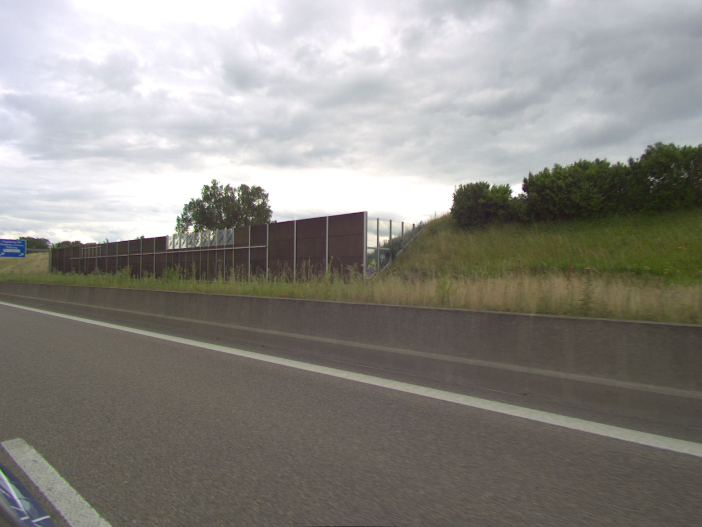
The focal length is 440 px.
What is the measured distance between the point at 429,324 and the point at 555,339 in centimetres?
164

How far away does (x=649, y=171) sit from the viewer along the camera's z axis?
33122mm

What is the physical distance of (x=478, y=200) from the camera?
1718 inches

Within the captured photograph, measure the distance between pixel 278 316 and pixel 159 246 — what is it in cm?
6638

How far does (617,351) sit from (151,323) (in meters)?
10.6

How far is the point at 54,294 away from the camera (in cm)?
1747

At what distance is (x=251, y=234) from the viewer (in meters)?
52.1

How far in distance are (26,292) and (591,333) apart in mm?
23384

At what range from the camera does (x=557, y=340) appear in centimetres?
490

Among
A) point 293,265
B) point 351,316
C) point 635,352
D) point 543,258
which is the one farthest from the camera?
point 293,265

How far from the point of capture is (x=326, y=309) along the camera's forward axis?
7.38 metres

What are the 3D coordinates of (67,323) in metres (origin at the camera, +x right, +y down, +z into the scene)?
(-8.16, 1.67, 12.66)

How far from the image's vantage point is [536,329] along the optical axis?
507 centimetres

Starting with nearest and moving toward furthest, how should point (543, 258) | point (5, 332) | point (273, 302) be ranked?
point (273, 302) → point (5, 332) → point (543, 258)

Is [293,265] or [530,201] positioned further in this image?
[293,265]

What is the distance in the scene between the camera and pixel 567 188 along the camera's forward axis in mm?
37695

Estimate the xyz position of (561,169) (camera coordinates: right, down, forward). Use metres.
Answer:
(18.57, -8.00, 38.43)

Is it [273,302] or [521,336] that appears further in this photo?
[273,302]

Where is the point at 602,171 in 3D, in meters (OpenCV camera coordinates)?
(20.82, -7.36, 36.14)

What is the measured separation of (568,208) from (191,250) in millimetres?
47723

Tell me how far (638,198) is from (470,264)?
44.7ft

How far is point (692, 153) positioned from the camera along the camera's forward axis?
32.8m

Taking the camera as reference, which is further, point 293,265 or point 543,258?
point 293,265
